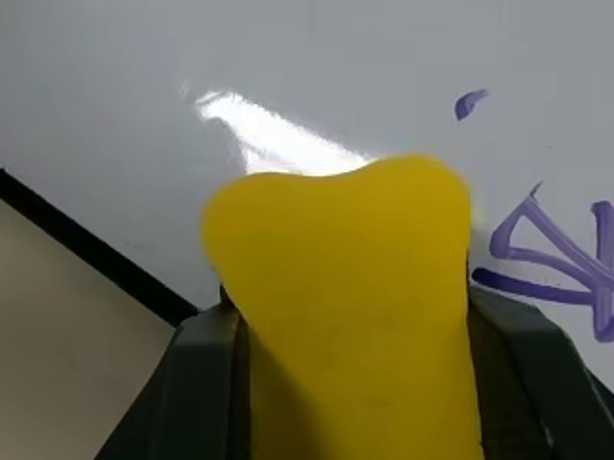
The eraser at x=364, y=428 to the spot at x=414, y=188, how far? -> Around 3.2 cm
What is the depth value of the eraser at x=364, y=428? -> Around 8.6 cm
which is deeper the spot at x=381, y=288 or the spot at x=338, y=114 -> The spot at x=338, y=114
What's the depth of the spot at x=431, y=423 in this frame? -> Around 8.6 cm
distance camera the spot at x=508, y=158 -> Around 12.6 cm
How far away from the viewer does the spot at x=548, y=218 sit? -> Around 12.3 cm
